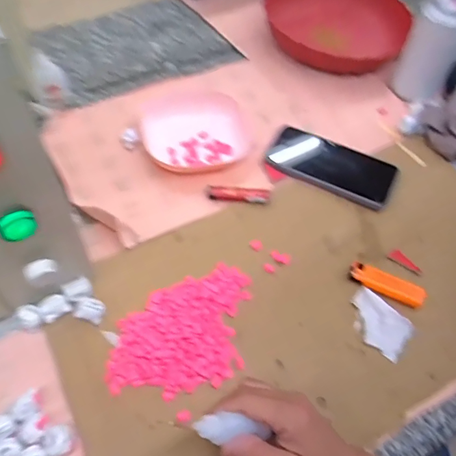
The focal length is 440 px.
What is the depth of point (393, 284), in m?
0.466
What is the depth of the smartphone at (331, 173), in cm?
55.9
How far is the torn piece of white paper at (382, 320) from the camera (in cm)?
45.0
